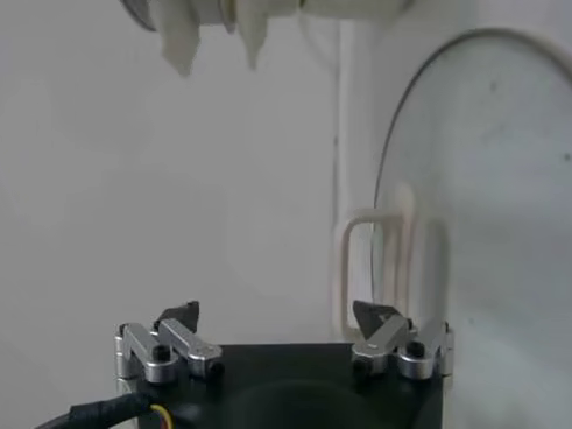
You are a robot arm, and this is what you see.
From the camera, how far is the spot at column 424, row 219? (Unit: centimetres) Use a full sentence.
=> Looking through the camera, the spot at column 424, row 219 is about 28.7 cm away.
Can you tell how far the spot at column 393, row 261 is from the camera? (Unit: centimetres) Use a full sentence.
=> From the lens, the spot at column 393, row 261 is about 25.0 cm away.
distance the spot at column 475, row 82 and the spot at column 559, row 314
(Unit: centimetres) Use a full sentence.
=> The spot at column 475, row 82 and the spot at column 559, row 314 are 12.9 cm apart.
depth of the spot at column 371, row 251
(Unit: centimetres) Use a full sentence.
=> Relative to the camera, the spot at column 371, row 251 sits at a depth of 39.5 cm.
